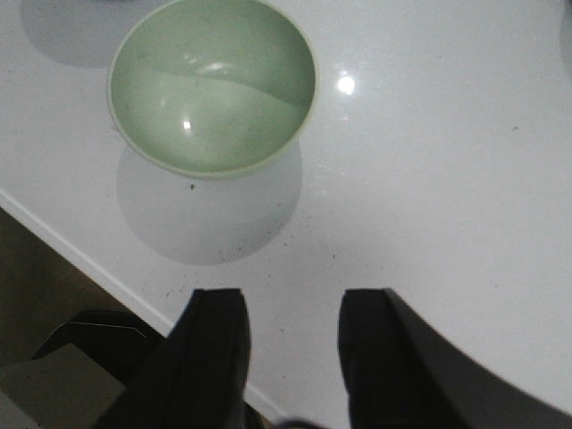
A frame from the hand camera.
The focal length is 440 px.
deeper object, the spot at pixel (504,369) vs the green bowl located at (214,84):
the green bowl located at (214,84)
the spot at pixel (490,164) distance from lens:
0.327 m
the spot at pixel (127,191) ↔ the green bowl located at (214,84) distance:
0.105 m
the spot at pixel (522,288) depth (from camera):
0.301 m
